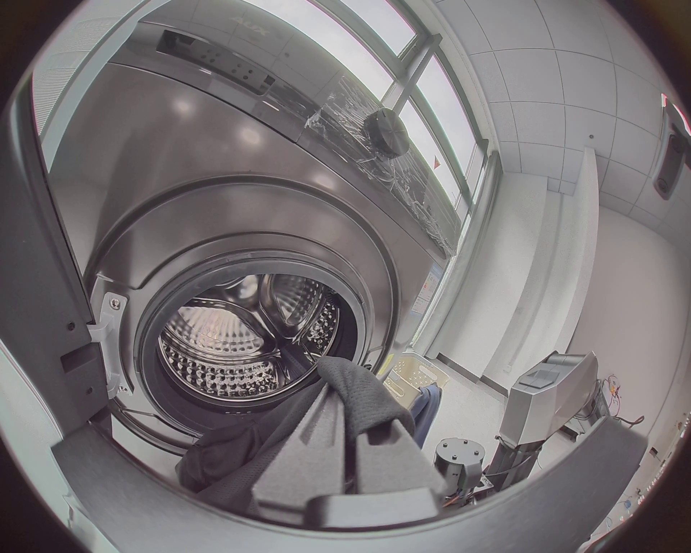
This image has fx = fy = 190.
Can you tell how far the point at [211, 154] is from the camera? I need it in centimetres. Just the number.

11.1

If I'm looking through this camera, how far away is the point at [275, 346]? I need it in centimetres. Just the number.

55.8

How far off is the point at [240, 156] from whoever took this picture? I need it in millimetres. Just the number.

125

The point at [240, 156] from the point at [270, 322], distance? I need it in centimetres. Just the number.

47.5

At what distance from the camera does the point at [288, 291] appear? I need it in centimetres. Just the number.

53.5

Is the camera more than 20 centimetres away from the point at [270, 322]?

yes

